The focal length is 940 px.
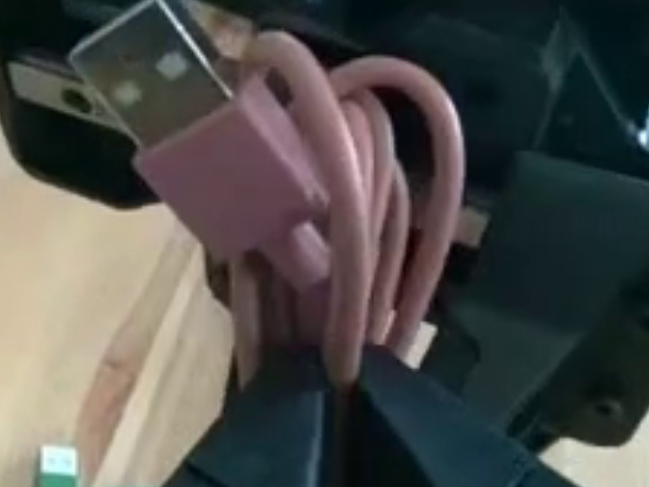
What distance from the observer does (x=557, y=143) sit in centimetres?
15.1

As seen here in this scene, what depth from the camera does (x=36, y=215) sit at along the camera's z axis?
1.299ft

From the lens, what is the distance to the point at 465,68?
143 millimetres

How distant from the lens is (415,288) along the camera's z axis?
115 mm

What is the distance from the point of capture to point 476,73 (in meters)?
0.142

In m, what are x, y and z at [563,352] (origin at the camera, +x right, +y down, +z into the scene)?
(0.031, 0.014, 0.126)

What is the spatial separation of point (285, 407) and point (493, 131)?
0.072 metres

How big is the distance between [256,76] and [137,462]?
0.265 metres

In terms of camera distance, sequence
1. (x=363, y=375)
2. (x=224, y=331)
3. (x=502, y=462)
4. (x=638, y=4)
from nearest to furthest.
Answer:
(x=502, y=462) → (x=363, y=375) → (x=638, y=4) → (x=224, y=331)

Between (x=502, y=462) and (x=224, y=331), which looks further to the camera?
(x=224, y=331)

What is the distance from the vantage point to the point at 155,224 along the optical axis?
1.359 ft

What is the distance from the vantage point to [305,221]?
0.334 feet

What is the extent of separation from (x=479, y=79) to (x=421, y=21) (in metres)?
0.013

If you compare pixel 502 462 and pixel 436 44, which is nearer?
pixel 502 462

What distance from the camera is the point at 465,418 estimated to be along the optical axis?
85mm

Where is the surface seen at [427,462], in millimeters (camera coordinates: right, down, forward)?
(8, 17, 76)
